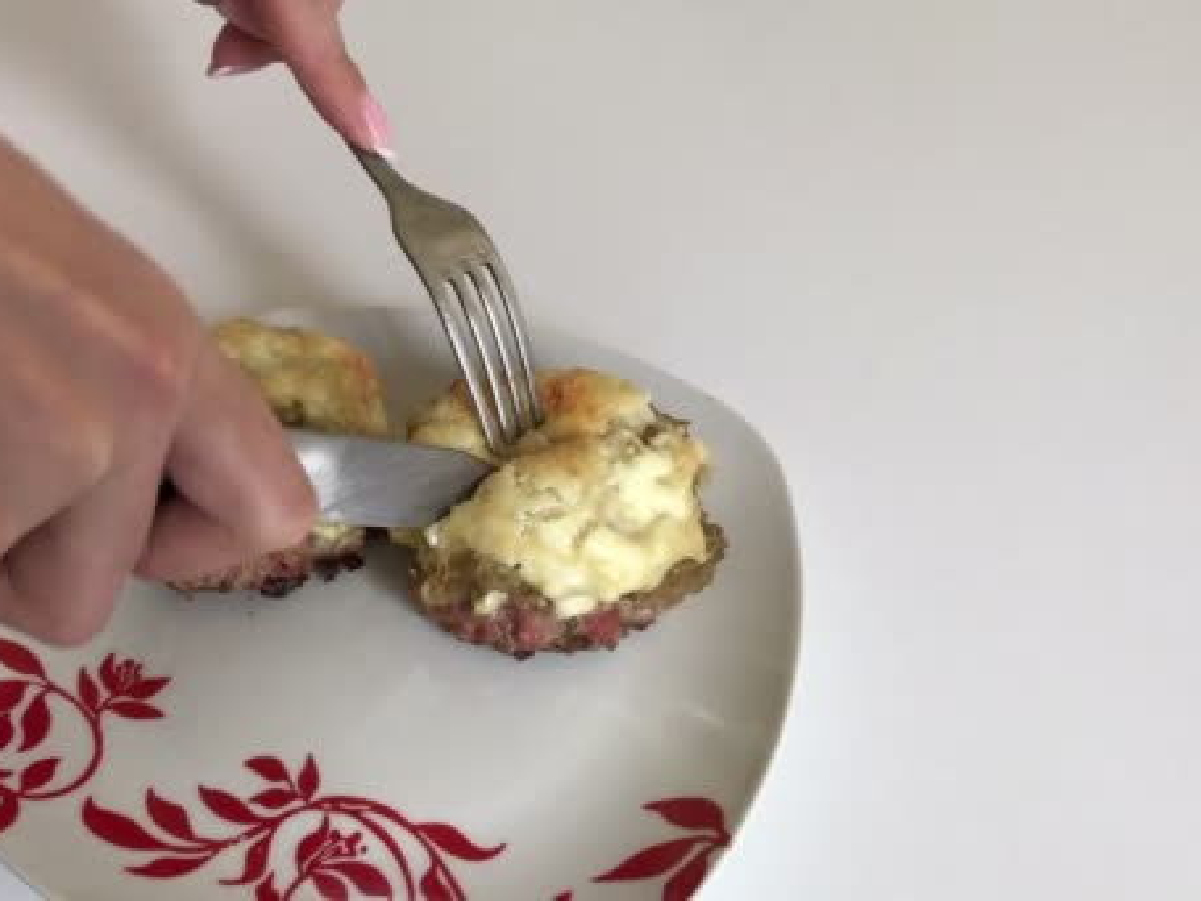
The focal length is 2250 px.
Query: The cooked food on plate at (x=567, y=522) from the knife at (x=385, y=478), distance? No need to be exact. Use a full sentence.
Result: Measured in 3D, the distance from the cooked food on plate at (x=567, y=522) to the knife at (x=385, y=478) is 0.04 meters.
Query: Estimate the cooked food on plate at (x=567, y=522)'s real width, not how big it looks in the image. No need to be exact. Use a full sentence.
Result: The real width of the cooked food on plate at (x=567, y=522) is roughly 0.08 meters.
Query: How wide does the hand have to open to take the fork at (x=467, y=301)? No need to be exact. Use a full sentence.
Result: To fit around the fork at (x=467, y=301), the fingers should spread 0.02 meters.
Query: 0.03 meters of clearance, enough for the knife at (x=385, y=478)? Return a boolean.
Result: true
